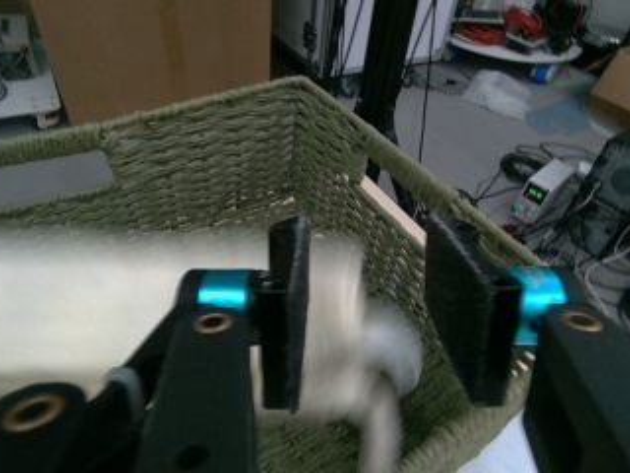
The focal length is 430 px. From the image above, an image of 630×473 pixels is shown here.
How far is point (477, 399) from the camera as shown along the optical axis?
8.4cm

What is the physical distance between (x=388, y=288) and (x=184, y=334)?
257mm

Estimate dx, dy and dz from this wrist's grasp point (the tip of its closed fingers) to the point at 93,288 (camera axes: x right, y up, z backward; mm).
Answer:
(-100, -15, -62)

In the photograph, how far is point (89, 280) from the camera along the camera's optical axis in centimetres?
17.5

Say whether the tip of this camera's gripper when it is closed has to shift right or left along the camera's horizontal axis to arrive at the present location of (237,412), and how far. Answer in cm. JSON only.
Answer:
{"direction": "left", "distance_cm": 2.0}

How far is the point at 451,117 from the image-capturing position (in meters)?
1.970

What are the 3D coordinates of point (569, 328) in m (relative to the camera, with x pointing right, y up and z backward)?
(0.040, -0.014, -0.066)

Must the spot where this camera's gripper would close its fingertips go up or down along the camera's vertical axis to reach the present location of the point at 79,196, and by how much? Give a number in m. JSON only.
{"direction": "up", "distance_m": 0.033}

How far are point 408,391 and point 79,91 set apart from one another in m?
1.542

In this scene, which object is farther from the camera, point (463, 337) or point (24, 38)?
point (24, 38)

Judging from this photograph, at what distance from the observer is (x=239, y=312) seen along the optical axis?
0.067 meters

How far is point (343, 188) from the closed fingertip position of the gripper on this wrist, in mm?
212

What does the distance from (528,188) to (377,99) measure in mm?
595

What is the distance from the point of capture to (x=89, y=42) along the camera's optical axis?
1.324 metres

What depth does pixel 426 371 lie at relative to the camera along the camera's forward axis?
0.273 meters

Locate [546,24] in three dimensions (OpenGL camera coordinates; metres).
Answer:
(1.311, 1.200, -2.375)

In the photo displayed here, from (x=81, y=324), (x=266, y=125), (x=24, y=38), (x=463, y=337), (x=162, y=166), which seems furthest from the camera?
(x=24, y=38)

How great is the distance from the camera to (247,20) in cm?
142.9

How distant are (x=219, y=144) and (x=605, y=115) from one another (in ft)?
7.875

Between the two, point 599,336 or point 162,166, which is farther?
point 162,166

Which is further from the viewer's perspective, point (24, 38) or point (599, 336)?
point (24, 38)

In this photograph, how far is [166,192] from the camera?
323 millimetres

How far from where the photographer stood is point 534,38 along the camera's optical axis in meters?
2.239

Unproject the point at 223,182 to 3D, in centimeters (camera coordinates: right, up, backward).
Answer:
(-7.4, 4.4, -34.9)

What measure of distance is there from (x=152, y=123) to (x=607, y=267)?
1.459 m

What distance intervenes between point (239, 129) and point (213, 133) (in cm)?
2.1

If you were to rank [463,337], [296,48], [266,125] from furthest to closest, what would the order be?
[296,48]
[266,125]
[463,337]
